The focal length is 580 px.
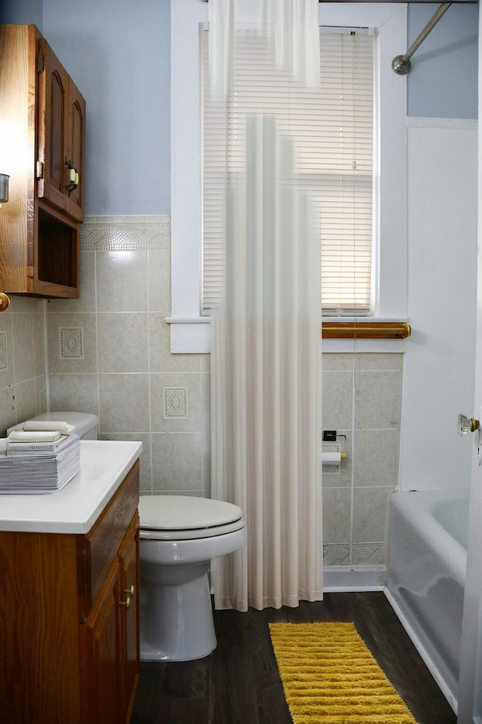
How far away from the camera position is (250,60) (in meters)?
2.18

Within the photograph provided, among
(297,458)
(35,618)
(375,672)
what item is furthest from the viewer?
(297,458)

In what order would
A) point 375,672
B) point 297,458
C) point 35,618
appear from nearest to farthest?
point 35,618 < point 375,672 < point 297,458

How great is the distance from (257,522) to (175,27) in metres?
1.98

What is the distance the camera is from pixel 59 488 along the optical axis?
1251 mm

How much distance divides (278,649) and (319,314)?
1.22 m

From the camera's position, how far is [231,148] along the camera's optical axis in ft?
7.21

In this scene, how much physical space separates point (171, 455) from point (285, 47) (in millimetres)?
1649

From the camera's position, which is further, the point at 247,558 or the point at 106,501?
the point at 247,558

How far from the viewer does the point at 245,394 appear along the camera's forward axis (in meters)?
2.24

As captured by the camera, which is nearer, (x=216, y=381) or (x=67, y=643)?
(x=67, y=643)

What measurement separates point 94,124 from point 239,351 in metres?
1.09

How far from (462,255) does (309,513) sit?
1.25m

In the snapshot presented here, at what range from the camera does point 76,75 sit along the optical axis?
2312mm

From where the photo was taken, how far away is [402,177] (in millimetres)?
2393

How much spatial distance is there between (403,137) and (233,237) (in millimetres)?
849

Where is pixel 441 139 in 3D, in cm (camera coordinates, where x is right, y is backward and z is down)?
(83, -240, -92)

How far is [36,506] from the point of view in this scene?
3.71 feet

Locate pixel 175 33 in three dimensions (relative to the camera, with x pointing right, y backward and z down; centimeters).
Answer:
(-26, -230, -130)

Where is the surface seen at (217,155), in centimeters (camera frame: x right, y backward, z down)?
(-9, -221, -78)

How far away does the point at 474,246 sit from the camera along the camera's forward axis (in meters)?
2.44

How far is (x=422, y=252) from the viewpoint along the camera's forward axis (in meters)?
2.43

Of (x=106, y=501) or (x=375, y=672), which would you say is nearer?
(x=106, y=501)
